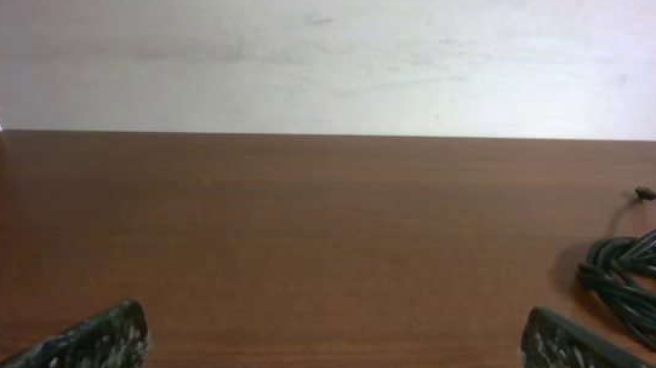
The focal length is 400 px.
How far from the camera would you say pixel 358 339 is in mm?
296

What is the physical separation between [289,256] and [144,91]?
390mm

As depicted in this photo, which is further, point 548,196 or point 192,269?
point 548,196

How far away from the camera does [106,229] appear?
417 mm

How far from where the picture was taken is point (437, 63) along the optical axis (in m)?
0.565

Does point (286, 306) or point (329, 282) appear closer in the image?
point (286, 306)

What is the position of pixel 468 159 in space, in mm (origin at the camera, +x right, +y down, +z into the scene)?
(201, -35, 556)

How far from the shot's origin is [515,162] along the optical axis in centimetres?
54.4

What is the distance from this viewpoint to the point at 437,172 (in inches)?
20.49

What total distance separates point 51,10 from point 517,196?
666mm

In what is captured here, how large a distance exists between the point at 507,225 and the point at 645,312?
150 mm

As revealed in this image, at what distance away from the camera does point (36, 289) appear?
0.344 m

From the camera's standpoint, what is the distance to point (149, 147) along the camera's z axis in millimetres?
589

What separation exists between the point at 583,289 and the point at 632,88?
40.5 cm

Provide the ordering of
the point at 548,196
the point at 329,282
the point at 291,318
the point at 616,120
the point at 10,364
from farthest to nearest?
the point at 616,120, the point at 548,196, the point at 329,282, the point at 291,318, the point at 10,364

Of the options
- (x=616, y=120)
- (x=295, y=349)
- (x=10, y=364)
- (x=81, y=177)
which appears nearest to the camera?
(x=10, y=364)

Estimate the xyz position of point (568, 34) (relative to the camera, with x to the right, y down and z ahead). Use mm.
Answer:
(337, -210, 536)

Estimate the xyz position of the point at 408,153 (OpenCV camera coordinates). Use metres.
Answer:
(0.117, -0.045, 0.572)

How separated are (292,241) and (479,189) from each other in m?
0.245

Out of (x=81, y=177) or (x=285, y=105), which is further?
(x=285, y=105)

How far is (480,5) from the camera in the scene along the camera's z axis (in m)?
0.525

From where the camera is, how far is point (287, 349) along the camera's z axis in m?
0.289

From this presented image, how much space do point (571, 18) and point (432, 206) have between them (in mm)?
341
